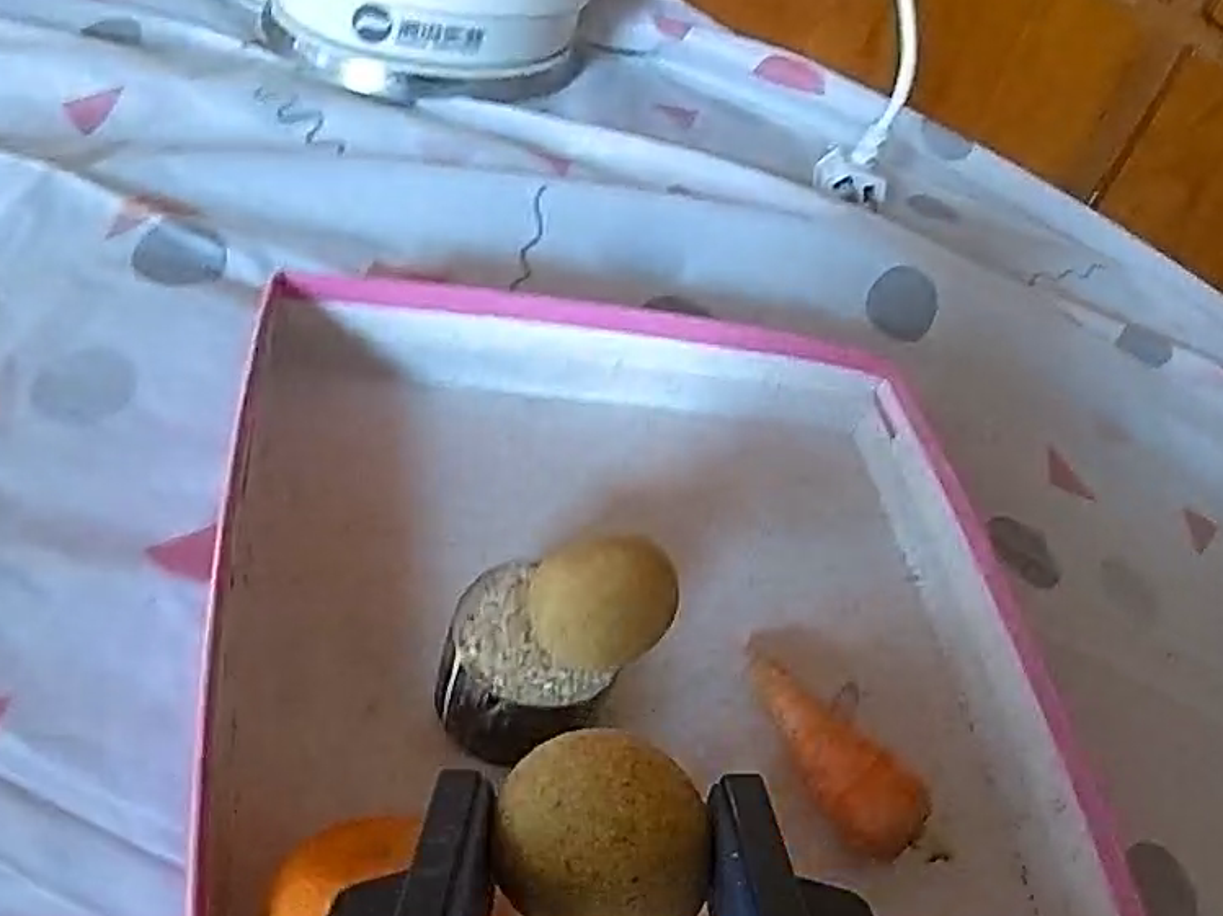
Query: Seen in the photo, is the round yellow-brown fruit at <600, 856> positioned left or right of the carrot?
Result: Left.
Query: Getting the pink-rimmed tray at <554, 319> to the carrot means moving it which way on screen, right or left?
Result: Right.
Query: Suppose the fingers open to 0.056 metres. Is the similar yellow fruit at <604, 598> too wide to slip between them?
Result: No.
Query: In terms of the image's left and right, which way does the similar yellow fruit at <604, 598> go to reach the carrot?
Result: Right.
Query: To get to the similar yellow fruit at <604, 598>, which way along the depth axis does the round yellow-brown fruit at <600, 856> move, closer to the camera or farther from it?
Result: Farther.
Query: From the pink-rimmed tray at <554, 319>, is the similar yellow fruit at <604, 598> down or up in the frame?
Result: Down.
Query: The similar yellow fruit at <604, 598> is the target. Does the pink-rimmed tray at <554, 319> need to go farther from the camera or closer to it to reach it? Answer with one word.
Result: Closer.
